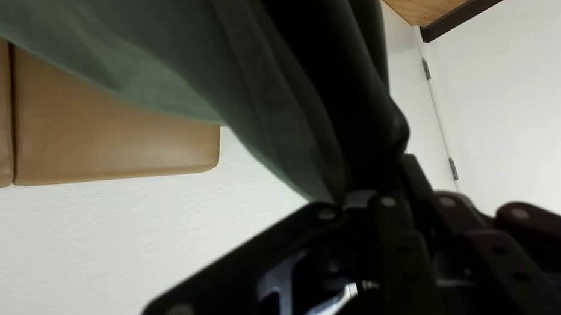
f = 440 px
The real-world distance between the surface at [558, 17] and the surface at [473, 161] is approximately 2.7 feet.
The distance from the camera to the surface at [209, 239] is 5.2 feet.
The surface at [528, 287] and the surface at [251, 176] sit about 5.3 feet from each other.
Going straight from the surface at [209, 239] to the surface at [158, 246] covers 0.6 feet.
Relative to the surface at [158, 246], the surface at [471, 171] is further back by 2.7 feet.
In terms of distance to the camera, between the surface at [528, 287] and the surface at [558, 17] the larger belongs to the surface at [558, 17].
